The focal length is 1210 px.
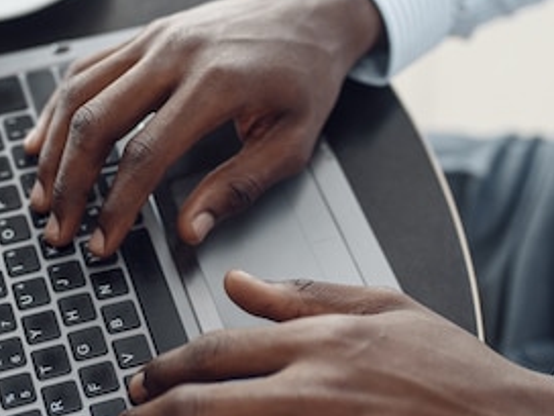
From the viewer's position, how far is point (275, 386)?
0.63 m

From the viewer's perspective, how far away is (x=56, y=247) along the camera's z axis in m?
0.73

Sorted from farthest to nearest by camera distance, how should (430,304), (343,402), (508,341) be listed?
(508,341)
(430,304)
(343,402)

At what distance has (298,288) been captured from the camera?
27.2 inches

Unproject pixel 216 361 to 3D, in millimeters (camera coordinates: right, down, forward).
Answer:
(-32, 82, 643)

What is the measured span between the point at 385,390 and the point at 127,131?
0.24 meters

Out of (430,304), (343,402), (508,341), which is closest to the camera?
(343,402)

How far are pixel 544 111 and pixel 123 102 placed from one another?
3.46 ft

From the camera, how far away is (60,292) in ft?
2.34

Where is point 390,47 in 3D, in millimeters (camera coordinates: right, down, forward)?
(78, -111, 850)

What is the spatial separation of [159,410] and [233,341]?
0.05 metres

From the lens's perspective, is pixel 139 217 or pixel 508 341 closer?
pixel 139 217

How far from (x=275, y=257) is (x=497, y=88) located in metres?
1.02

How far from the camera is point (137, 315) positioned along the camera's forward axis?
2.32 feet

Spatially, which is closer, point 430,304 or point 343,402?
point 343,402

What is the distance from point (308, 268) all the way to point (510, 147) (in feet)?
1.18

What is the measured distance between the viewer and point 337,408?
63 cm

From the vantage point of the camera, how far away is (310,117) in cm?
78

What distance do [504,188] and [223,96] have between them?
1.15 feet

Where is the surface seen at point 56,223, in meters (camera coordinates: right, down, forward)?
(-0.13, 0.01, 0.73)

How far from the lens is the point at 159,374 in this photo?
65 centimetres

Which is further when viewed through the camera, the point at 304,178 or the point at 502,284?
the point at 502,284

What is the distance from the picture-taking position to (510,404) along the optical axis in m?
0.66
